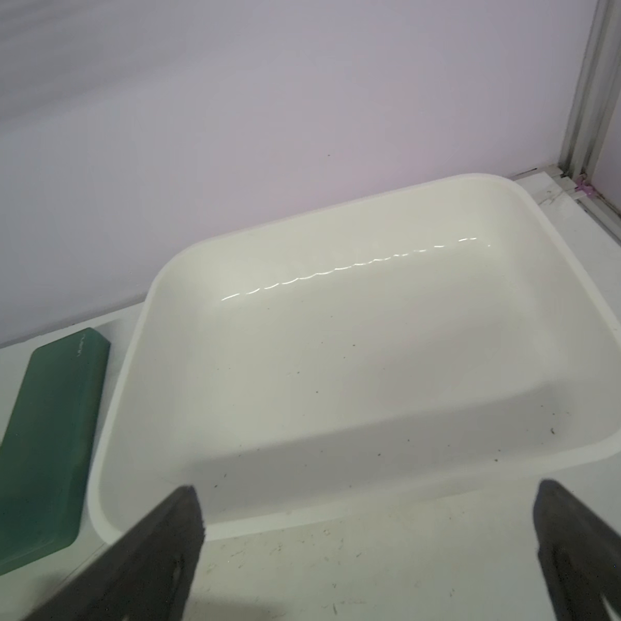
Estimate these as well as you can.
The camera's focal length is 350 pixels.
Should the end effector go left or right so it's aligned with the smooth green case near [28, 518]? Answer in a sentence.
I'm going with left.
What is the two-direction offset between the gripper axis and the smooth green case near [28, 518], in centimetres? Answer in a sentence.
Move 26 centimetres to the left and 17 centimetres down.
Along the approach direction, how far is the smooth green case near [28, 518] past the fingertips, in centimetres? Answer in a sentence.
That'd be 11 centimetres.
